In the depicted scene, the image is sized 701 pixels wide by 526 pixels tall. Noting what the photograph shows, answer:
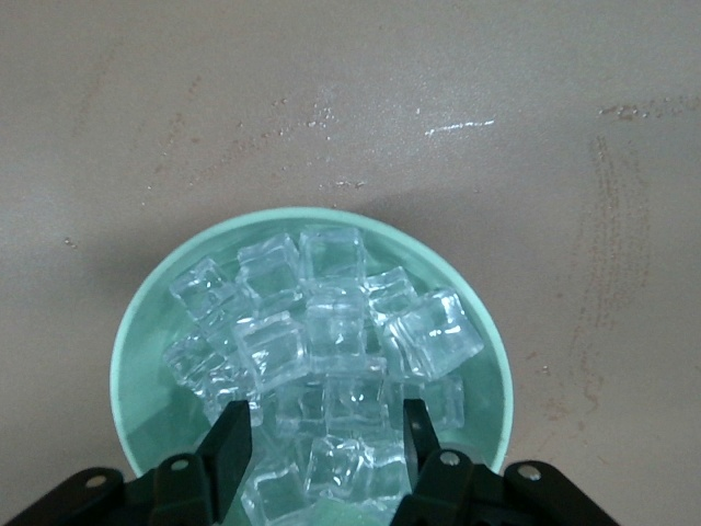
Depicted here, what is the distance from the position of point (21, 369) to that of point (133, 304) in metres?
0.110

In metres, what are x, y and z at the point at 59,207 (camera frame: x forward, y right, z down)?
(0.182, -0.127, -0.025)

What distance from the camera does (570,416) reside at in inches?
8.02

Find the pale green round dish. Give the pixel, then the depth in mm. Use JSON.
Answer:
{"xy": [137, 362], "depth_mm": 142}

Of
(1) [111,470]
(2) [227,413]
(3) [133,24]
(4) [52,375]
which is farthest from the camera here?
(4) [52,375]

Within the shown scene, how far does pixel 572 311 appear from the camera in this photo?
0.194 metres

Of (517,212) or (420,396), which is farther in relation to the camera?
(517,212)

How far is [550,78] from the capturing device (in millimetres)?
176

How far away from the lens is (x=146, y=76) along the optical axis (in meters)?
0.173

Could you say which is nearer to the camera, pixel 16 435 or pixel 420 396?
pixel 420 396

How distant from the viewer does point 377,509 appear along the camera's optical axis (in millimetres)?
162

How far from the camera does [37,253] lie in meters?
0.185

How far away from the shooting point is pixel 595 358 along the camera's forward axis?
19.9cm

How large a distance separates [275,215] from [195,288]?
40mm

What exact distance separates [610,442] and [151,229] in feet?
0.784

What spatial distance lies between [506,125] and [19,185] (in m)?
0.210

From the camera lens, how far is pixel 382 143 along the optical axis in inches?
7.08

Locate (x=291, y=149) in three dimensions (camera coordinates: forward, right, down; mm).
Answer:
(180, -26, -49)
